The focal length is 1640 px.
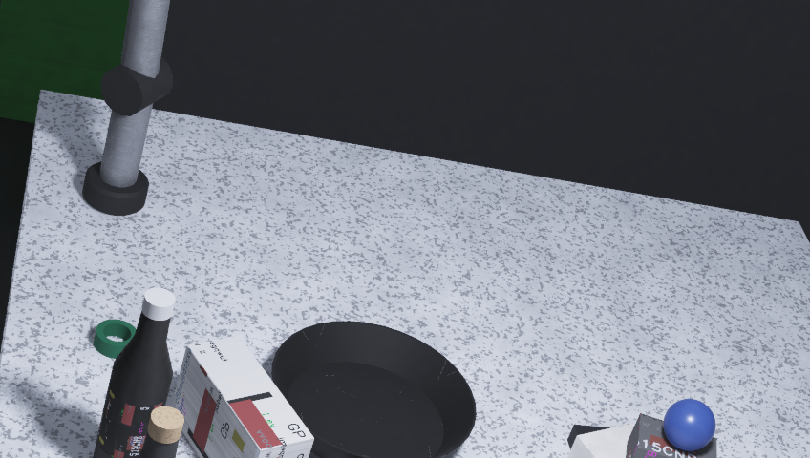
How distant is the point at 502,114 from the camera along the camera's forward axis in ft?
13.70

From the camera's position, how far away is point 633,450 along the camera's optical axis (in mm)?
1806

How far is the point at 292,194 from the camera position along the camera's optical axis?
2226mm

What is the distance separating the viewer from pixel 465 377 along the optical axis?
2.00 m

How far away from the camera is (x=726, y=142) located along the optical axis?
172.53 inches

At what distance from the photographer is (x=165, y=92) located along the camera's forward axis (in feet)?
6.64

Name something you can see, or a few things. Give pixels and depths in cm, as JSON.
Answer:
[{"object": "ball", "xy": [689, 425], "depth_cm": 177.1}]

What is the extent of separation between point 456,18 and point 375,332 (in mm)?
2698

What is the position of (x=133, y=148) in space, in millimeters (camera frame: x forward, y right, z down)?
(2040, -337, -100)

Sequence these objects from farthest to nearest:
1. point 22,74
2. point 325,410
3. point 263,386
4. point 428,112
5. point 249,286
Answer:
point 428,112
point 22,74
point 249,286
point 325,410
point 263,386

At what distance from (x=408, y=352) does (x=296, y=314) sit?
0.15m

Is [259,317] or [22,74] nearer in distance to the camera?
[259,317]

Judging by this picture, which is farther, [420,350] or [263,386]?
[420,350]

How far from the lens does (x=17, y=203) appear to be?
3322mm

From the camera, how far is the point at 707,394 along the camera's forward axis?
210.4 cm

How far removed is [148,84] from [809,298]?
100.8 cm

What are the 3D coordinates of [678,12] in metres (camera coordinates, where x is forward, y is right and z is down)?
(5.003, 0.833, -0.659)

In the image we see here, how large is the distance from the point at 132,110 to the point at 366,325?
0.39 m
